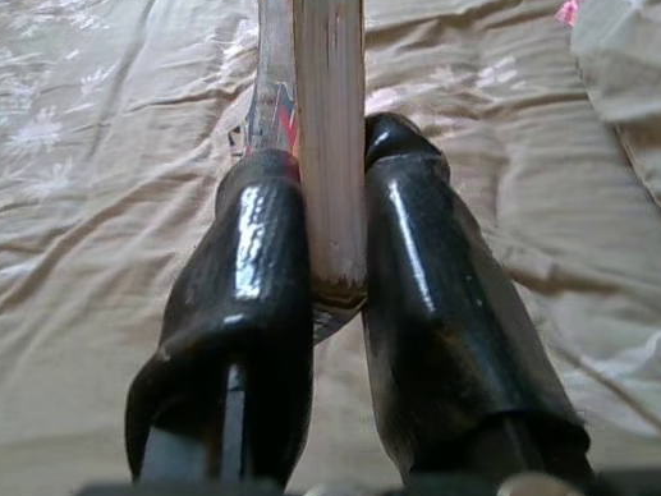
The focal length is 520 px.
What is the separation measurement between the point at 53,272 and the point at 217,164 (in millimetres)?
193

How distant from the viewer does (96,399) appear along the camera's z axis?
40.3 centimetres

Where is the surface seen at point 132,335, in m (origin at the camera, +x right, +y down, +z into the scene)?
(-0.169, 0.074, 0.429)

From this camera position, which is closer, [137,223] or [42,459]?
[42,459]

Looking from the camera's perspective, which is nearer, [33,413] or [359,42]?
[359,42]

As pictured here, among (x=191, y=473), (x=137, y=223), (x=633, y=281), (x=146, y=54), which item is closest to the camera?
(x=191, y=473)

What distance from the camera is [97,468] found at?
371 millimetres

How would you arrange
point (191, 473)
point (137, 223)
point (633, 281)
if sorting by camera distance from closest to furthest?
point (191, 473)
point (633, 281)
point (137, 223)

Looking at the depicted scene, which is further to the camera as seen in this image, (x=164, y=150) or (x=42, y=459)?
(x=164, y=150)

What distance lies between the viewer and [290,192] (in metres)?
0.074

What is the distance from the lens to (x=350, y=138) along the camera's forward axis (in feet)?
0.253

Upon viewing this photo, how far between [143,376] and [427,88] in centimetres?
51.5

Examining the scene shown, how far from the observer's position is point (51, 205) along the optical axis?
544 mm

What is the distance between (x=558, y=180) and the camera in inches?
17.19

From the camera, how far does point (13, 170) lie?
0.592 metres

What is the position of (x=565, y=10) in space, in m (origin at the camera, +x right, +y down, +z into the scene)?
(0.244, -0.246, 0.520)

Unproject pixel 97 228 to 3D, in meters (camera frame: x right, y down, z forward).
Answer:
(-0.238, -0.020, 0.509)

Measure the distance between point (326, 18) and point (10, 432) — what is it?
45.0 centimetres

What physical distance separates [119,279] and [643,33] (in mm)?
488

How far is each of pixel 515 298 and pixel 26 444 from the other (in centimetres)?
43.7

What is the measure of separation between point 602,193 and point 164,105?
0.485 m

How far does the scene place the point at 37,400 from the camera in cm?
41.2

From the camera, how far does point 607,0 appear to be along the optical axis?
442mm
